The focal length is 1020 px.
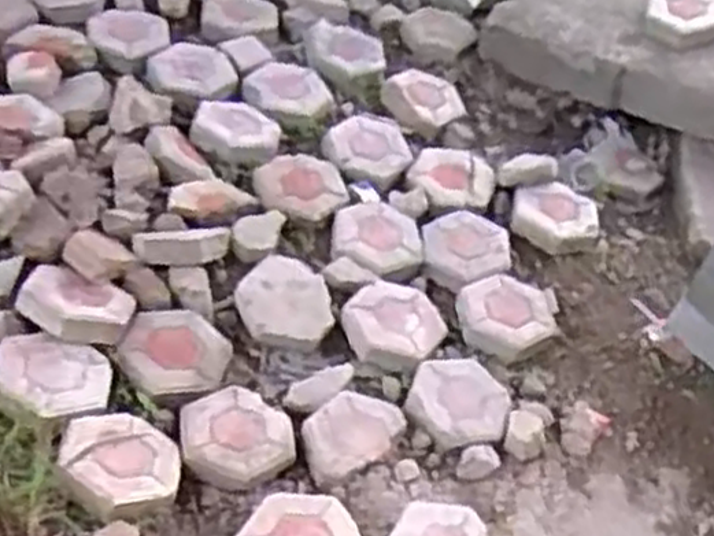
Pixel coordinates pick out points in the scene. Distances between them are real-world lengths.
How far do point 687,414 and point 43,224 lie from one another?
4.375 ft

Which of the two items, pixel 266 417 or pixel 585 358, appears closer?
pixel 266 417

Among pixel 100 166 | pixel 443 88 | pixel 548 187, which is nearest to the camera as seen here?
pixel 100 166

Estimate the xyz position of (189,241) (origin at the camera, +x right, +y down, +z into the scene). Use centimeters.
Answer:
(-33.4, -5.2, 205.5)

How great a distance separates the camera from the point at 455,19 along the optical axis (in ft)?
9.178

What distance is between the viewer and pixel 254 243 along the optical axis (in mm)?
2114

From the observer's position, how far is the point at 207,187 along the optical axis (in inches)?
83.87

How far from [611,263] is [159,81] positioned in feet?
3.597

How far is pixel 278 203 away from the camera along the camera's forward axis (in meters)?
2.175

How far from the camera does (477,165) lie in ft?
7.877

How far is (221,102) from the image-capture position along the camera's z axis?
2.337 meters

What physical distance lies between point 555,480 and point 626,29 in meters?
1.239

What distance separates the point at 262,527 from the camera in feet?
5.405

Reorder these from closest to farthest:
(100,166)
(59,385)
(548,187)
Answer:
1. (59,385)
2. (100,166)
3. (548,187)

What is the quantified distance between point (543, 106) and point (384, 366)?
0.960 meters

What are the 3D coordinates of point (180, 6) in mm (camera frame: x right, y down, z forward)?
(-433, -641, 2548)

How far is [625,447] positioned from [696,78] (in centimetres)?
95.6

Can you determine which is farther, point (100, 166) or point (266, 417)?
point (100, 166)

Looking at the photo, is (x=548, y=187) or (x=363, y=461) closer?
(x=363, y=461)

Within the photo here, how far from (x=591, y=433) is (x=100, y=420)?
934 millimetres

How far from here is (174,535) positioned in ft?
5.423

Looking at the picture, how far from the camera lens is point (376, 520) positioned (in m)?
1.761

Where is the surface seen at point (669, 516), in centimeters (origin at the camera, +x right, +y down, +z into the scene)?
(58.9, 46.7, 188.9)
